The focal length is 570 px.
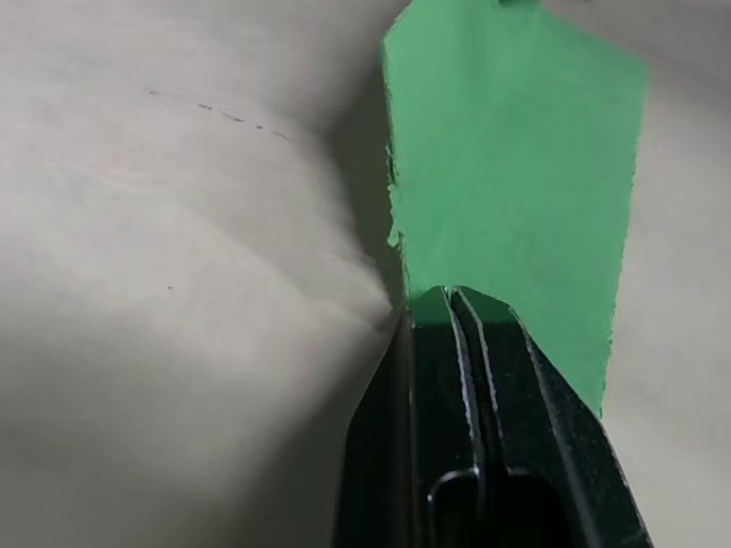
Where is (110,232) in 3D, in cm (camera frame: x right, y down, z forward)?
(-4.0, -0.7, 9.2)

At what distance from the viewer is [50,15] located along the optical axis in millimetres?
114

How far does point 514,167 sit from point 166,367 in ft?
0.268

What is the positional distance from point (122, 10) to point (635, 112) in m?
0.125

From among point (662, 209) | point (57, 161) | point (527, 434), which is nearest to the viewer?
point (527, 434)

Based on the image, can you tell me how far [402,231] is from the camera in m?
0.105

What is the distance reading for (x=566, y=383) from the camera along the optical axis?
67 mm

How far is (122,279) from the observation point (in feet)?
0.290

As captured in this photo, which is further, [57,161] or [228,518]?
[57,161]

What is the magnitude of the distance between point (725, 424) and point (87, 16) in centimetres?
14.4

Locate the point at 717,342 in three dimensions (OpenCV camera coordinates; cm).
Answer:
(7.0, 1.4, 10.9)

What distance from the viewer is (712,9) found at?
0.209 metres

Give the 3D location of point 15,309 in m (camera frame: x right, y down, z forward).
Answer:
(-0.049, 0.005, 0.082)

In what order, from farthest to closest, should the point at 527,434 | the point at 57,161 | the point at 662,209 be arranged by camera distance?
the point at 662,209 → the point at 57,161 → the point at 527,434

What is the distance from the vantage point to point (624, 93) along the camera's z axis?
150 mm

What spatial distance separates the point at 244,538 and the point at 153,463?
1.5 centimetres

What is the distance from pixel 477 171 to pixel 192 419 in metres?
0.074

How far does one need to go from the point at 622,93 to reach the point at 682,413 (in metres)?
0.092

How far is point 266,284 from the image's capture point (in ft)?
0.307

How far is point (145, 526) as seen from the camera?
7.2 cm

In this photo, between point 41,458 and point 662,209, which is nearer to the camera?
point 41,458

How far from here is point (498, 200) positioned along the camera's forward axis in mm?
117
